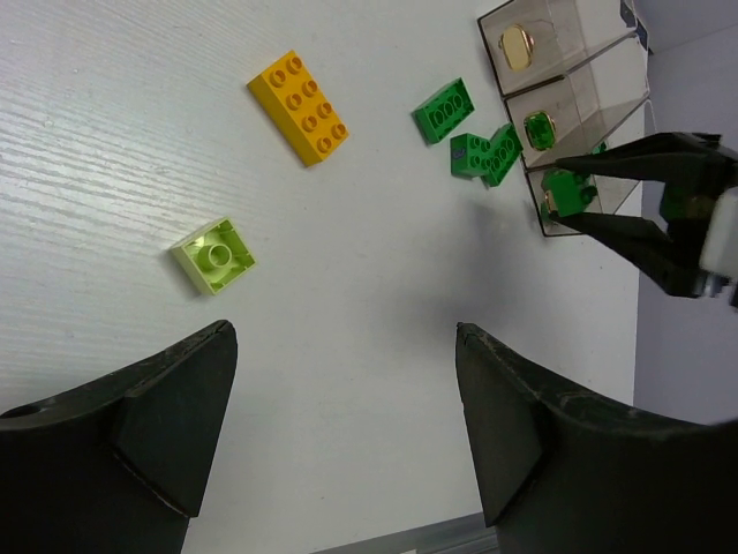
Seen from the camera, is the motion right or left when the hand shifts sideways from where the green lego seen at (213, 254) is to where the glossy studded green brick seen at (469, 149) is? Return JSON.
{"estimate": "right"}
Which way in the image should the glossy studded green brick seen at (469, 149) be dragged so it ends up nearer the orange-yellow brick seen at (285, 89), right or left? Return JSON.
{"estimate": "left"}
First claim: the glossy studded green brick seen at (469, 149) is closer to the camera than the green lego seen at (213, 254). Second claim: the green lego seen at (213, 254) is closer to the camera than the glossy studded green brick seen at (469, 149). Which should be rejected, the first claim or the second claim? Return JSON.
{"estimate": "the first claim"}
